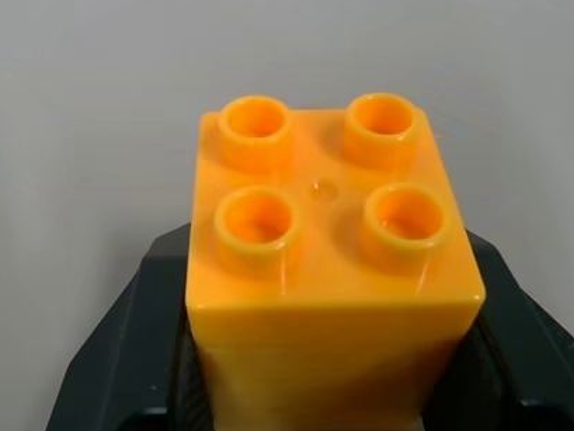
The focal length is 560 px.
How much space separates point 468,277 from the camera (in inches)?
2.53

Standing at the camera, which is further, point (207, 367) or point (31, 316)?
point (31, 316)

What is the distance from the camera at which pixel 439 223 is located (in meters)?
0.064

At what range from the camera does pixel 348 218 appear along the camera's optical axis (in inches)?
2.73

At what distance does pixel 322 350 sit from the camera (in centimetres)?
6.8

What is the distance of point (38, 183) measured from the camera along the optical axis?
0.382 ft

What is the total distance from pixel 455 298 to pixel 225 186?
0.032m

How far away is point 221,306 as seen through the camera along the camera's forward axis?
62 mm

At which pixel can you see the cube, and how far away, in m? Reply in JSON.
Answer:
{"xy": [329, 261], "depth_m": 0.065}

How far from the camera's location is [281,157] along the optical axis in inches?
2.90

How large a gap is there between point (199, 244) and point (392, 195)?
0.93 inches

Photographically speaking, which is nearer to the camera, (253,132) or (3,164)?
(253,132)

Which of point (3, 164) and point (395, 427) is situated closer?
point (395, 427)

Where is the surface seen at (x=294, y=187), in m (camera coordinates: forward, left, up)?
(0.073, -0.001, 0.004)

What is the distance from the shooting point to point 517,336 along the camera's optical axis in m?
0.065

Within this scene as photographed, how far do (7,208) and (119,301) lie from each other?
0.057 m

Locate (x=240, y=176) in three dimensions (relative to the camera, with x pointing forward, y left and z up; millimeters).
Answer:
(74, 6, 5)
